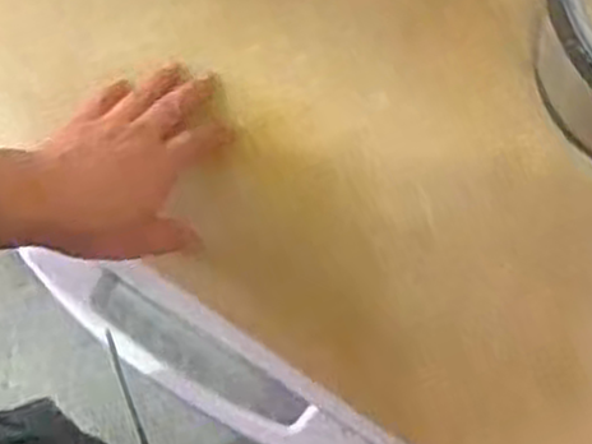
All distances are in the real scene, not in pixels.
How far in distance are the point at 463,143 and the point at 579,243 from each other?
10.9cm

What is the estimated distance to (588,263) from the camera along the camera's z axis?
0.670 m

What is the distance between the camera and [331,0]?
27.95 inches

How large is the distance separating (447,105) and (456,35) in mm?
56

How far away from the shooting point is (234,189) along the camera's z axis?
0.679 metres

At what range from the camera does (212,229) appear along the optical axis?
26.63 inches

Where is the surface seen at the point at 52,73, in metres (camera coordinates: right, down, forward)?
(-0.173, -0.107, 0.696)

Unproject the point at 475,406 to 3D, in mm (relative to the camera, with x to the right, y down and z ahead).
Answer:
(125, 127, 667)

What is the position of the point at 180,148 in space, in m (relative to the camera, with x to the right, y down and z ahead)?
(-0.076, -0.050, 0.647)

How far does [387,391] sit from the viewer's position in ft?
2.221

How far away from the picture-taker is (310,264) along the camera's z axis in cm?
68.5

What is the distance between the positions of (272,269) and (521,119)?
211mm

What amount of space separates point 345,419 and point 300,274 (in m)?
0.104

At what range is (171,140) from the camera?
645 millimetres

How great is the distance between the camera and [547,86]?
2.264 feet

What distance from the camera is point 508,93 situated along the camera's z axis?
69.2 centimetres

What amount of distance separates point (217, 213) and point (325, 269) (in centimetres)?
8.6

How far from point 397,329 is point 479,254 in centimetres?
7.9
